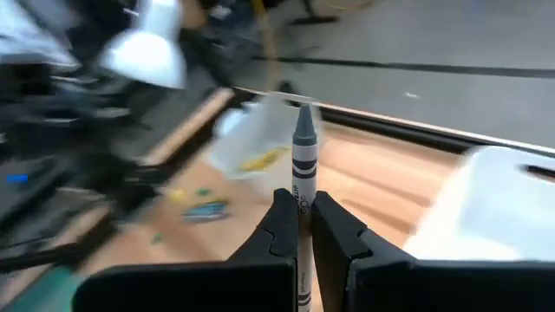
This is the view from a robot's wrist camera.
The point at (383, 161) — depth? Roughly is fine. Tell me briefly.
The depth of the point at (383, 161) is 0.44 meters.

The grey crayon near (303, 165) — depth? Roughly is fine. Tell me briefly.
The depth of the grey crayon near (303, 165) is 0.09 meters.

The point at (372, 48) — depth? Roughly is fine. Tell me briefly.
The depth of the point at (372, 48) is 2.31 meters.

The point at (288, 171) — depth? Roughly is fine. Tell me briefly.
The depth of the point at (288, 171) is 0.48 meters.

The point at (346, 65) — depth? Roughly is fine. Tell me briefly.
The depth of the point at (346, 65) is 2.30 meters.

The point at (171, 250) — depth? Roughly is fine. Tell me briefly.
The depth of the point at (171, 250) is 0.51 meters.

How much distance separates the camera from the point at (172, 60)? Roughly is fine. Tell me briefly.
Measured from the camera, the point at (172, 60) is 0.51 meters away.

